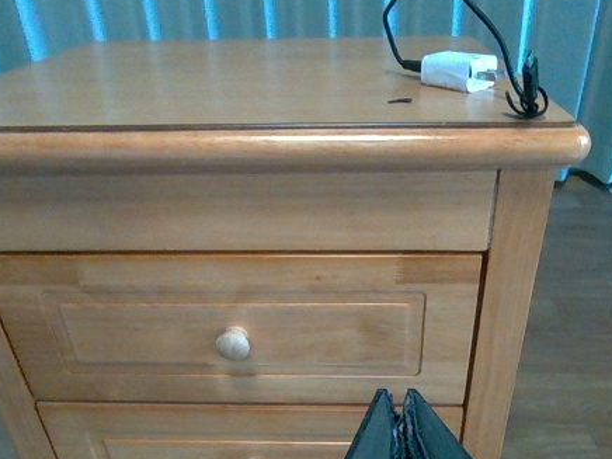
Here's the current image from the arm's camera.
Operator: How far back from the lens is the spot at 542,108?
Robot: 35.1 centimeters.
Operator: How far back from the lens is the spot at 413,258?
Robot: 39.8 centimeters.
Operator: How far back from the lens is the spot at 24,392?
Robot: 48.4 centimeters.
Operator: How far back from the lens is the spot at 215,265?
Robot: 41.3 centimeters.
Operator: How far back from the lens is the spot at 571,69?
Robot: 129.8 centimeters.
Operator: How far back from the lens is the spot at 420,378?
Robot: 44.6 centimeters.
